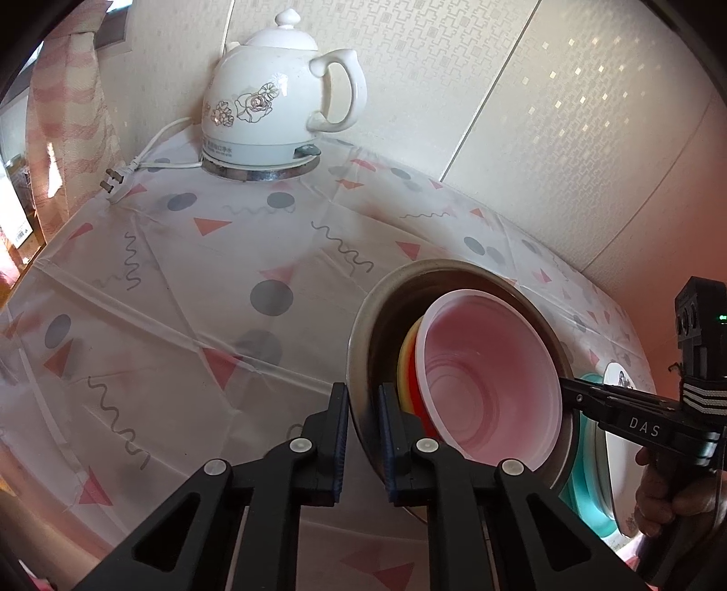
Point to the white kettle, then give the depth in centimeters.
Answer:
[272, 109], 19.8 centimeters

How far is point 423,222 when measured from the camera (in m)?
0.302

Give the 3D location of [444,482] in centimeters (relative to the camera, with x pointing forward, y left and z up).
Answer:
(6.2, -2.1, -4.3)

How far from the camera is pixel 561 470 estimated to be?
0.120 m

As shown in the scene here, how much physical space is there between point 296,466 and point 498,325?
0.529 ft

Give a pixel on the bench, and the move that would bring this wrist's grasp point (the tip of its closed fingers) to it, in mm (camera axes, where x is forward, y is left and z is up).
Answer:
(191, 291), offset (40, 120, 54)

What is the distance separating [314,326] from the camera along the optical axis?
0.617ft

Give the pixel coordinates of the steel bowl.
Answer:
(363, 327)

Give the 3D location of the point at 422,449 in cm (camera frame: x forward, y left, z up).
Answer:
(7.6, -1.8, -4.0)

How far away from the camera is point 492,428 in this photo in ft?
0.550

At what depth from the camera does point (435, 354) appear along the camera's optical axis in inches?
7.15

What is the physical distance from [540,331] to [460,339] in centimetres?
7.2

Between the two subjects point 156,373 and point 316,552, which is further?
point 156,373

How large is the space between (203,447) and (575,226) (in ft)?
2.033

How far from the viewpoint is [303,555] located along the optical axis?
0.351ft

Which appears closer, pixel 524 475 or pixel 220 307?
pixel 524 475

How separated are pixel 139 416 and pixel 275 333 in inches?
4.12

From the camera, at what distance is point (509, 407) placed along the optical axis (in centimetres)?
17.0

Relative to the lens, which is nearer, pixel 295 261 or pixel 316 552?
pixel 316 552

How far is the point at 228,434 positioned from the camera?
13.1 cm
